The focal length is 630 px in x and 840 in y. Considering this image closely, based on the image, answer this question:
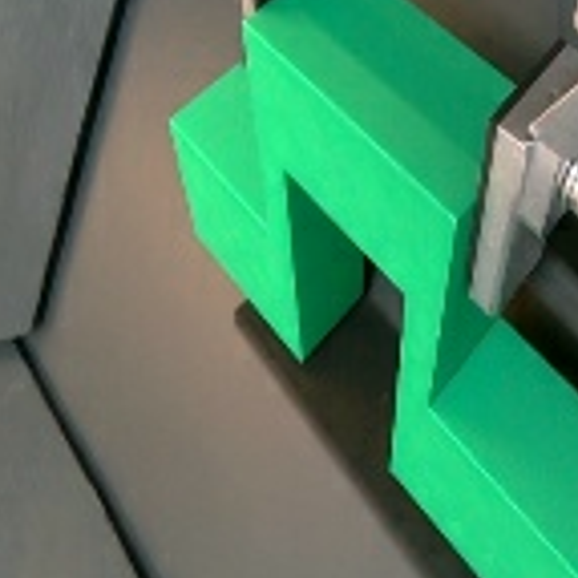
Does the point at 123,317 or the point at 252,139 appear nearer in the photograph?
the point at 252,139

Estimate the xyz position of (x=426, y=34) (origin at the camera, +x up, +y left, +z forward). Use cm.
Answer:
(4.4, -3.1, 14.2)

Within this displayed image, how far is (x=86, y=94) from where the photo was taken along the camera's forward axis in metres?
0.33

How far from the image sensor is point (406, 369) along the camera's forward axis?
15.4 cm

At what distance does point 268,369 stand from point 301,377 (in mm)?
13

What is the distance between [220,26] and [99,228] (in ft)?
0.38

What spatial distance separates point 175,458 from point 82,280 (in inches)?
3.80

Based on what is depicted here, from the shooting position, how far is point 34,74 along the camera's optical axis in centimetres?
32.8

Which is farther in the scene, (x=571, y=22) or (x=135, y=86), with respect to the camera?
(x=135, y=86)

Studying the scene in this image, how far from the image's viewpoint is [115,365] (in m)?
0.34

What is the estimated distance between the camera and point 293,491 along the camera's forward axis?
26.9 cm

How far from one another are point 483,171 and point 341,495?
0.16 m

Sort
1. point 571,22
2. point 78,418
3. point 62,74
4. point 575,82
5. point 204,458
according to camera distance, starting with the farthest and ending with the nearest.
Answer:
point 78,418 > point 62,74 > point 204,458 > point 571,22 > point 575,82

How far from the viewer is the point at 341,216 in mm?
146

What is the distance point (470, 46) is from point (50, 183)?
0.24m

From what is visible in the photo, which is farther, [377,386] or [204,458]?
[204,458]

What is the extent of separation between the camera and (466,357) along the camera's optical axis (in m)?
0.16

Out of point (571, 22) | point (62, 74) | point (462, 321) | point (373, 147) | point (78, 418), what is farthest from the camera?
point (78, 418)

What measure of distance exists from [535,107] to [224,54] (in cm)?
19.8

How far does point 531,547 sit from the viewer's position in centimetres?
14.3

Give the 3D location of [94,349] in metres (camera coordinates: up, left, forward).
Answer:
(-0.025, 0.104, 0.354)

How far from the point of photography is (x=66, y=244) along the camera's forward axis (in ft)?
1.20

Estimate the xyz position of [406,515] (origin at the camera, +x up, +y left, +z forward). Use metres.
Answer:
(-0.053, -0.037, 0.194)
